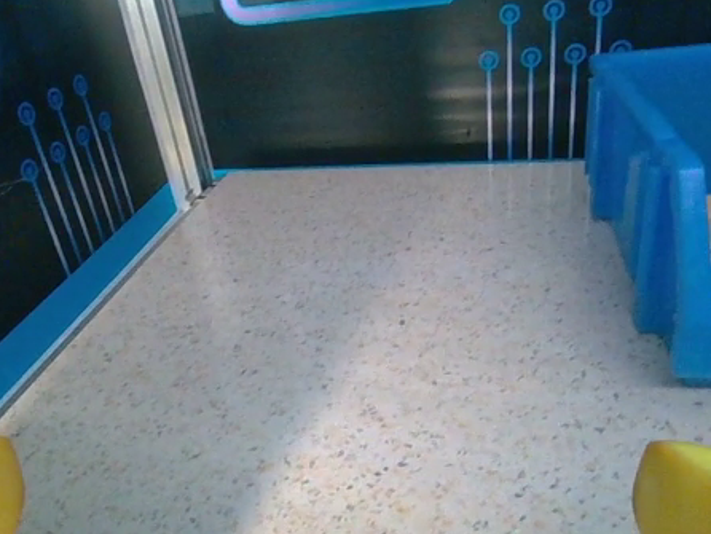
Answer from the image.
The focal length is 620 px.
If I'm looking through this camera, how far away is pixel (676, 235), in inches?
~11.1 in
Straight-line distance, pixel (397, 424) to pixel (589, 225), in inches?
~9.3 in
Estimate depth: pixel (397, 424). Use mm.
~318 mm
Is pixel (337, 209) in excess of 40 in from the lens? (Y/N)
N
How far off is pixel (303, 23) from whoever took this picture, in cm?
~58.6 cm
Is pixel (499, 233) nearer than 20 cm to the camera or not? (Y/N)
N
